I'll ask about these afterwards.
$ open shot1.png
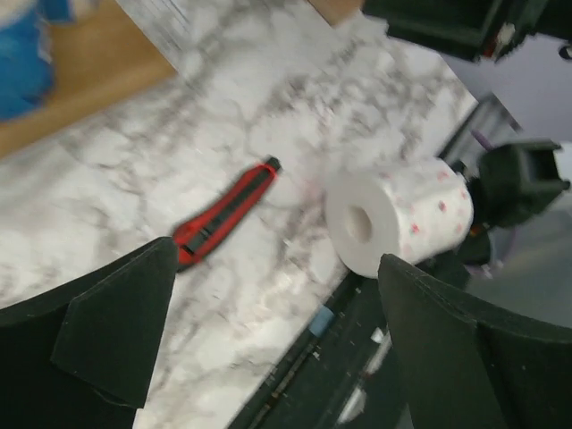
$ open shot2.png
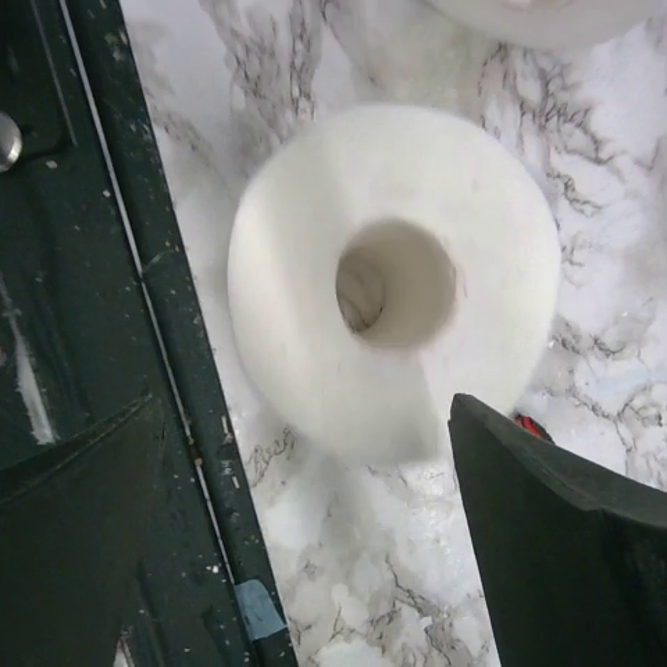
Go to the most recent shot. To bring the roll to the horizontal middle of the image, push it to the left.
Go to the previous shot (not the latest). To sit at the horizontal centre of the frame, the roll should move left.
